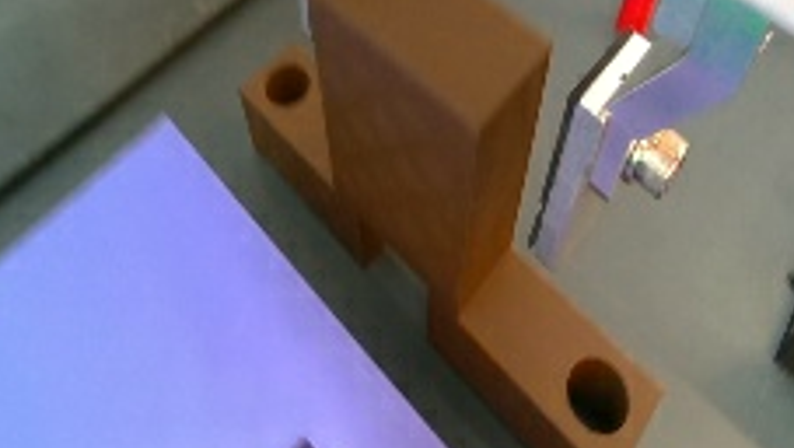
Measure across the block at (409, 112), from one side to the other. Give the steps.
True size ≈ 7.6 cm
Edges: (346, 199), (491, 1)
Size in pixels = √((491 − 346)² + (199 − 1)²) = 245 px
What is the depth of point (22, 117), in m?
0.237
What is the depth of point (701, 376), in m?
0.202
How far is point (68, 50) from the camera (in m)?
0.246
